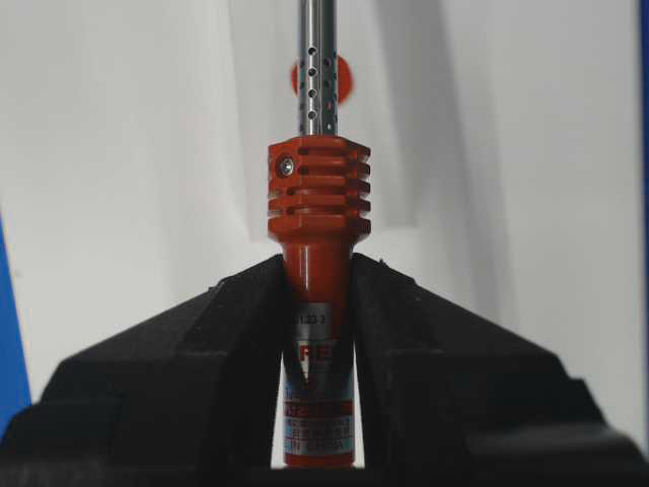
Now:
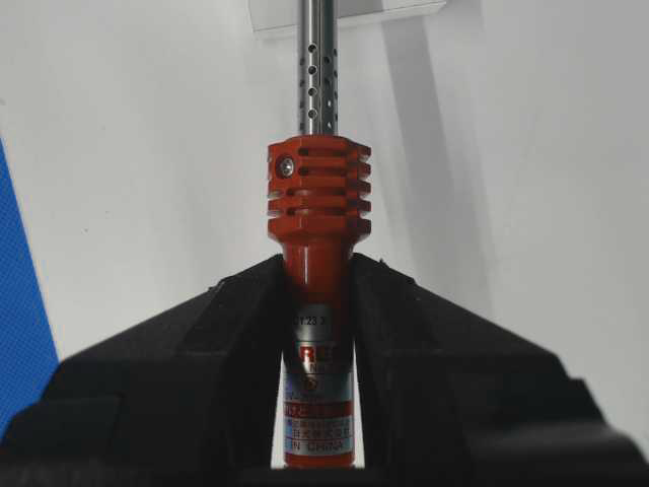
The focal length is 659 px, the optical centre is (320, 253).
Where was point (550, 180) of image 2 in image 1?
hidden
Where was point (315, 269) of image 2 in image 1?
moved
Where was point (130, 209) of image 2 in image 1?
hidden
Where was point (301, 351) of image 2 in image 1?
moved
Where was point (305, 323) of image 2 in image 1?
moved
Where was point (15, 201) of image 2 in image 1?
[23, 360]
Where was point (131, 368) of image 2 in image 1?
on the gripper
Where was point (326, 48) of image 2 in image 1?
moved
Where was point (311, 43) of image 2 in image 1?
moved
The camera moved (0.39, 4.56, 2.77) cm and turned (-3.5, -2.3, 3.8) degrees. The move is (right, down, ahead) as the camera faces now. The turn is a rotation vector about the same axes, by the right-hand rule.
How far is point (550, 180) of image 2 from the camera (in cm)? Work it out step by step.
In image 1: hidden, so can't triangulate
Depth ≈ 20.6 cm
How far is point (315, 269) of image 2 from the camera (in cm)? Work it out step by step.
In image 1: it moved, so can't triangulate
Depth ≈ 14.6 cm
